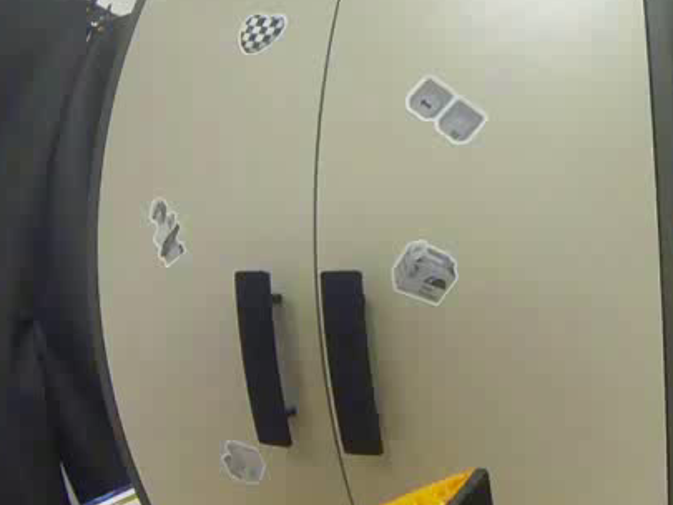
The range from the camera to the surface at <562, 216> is 32.4 cm.
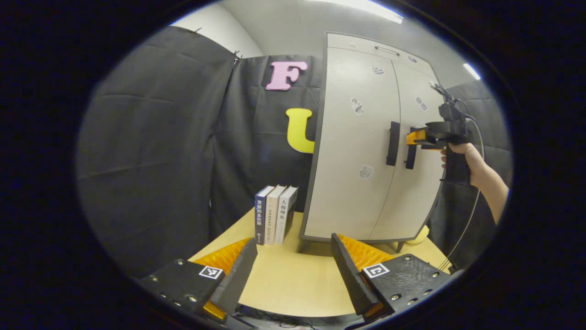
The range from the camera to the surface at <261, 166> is 99.2 cm.
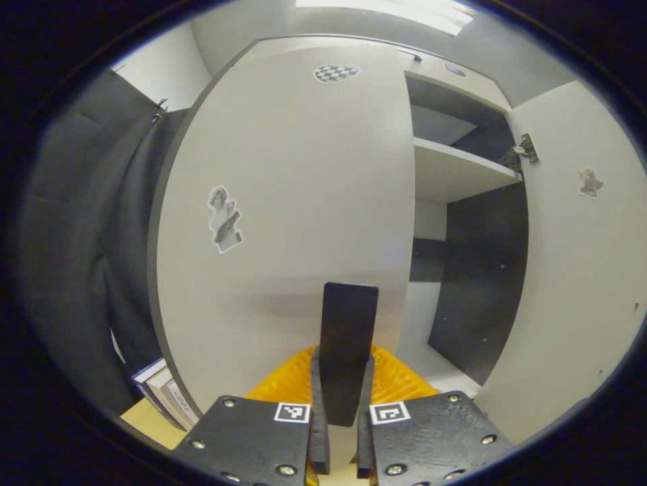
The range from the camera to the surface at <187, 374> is 14.9 cm.
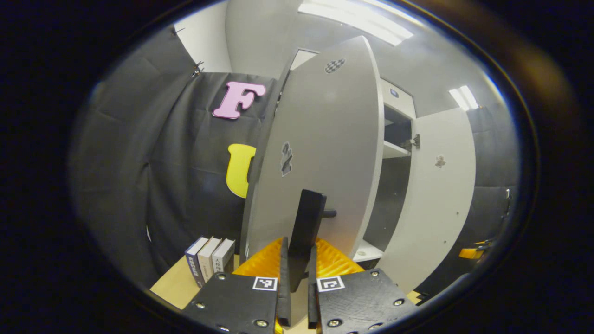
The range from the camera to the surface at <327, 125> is 15.1 cm.
